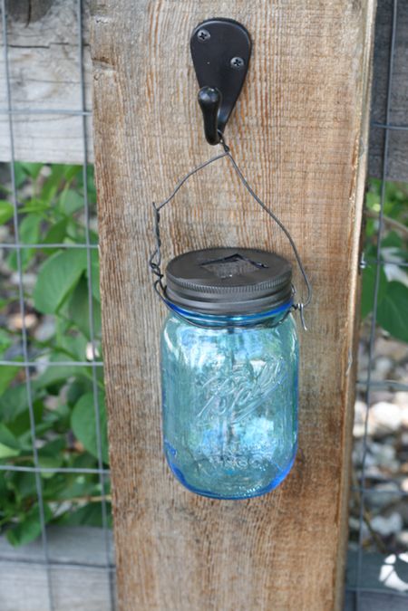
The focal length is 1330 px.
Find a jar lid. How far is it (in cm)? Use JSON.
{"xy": [228, 281], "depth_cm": 71.8}
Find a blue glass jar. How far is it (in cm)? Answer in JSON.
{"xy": [230, 371], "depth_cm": 75.0}
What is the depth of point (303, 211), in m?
0.753
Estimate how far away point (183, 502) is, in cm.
84.2
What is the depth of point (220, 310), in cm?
71.4
